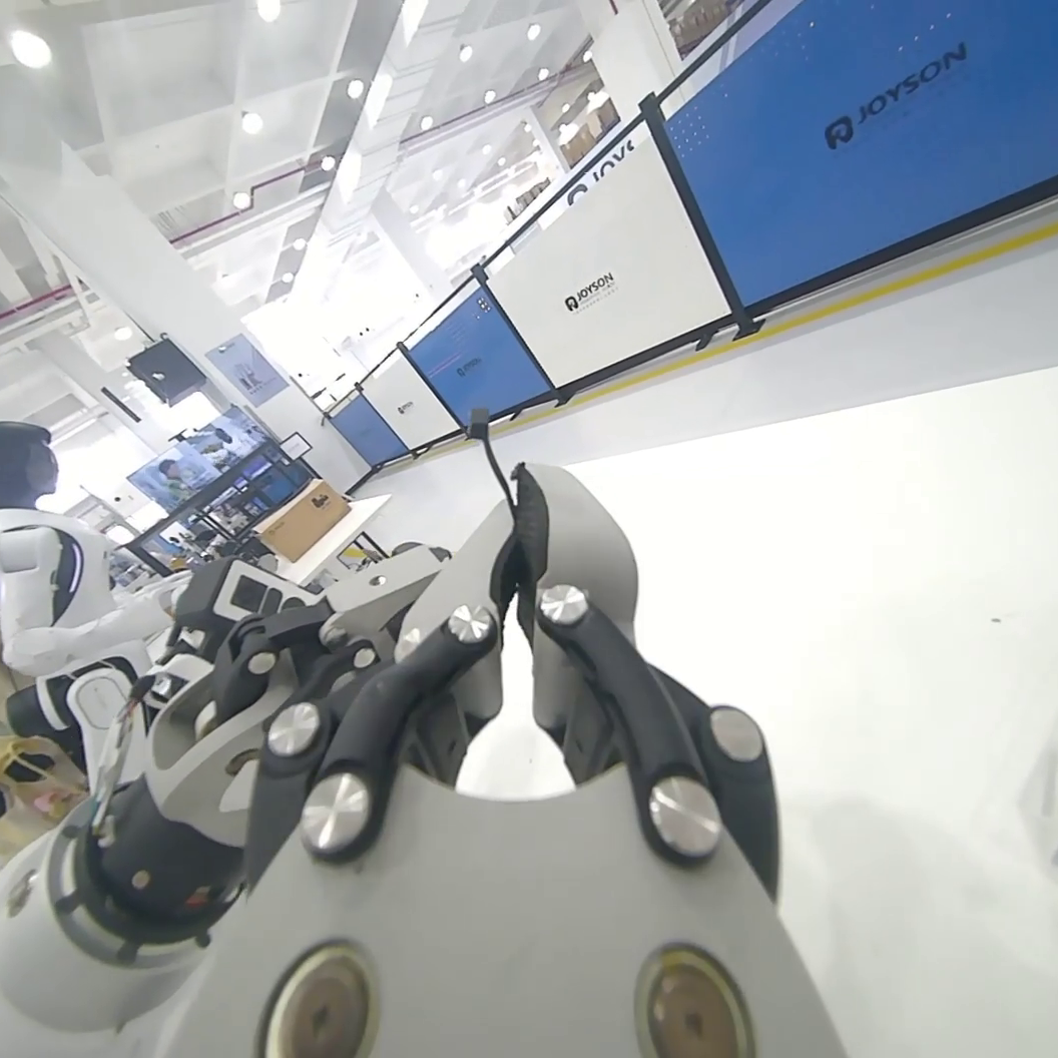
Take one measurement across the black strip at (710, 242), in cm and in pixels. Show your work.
Real size ~ 106.9 cm
Edge pixels: (645, 98), (751, 332)
Apparent size = sqrt((751 - 645)**2 + (332 - 98)**2) = 257 px
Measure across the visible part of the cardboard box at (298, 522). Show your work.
Real size ~ 29.4 cm
Edge pixels: (271, 548), (334, 490)
Apparent size = sqrt((334 - 271)**2 + (548 - 490)**2) = 86 px
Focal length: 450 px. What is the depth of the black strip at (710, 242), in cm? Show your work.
Depth = focal length * real size / apparent size = 450 * 106.9 / 257 = 187.2 cm
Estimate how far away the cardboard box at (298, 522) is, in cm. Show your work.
Depth = focal length * real size / apparent size = 450 * 29.4 / 86 = 153.8 cm
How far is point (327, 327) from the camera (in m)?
5.134
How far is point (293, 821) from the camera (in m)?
0.061
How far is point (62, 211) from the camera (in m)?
3.073
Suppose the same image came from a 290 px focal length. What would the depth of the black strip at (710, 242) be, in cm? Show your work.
Depth = focal length * real size / apparent size = 290 * 106.9 / 257 = 120.6 cm
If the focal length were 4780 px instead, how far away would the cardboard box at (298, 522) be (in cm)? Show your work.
Depth = focal length * real size / apparent size = 4780 * 29.4 / 86 = 1634.1 cm
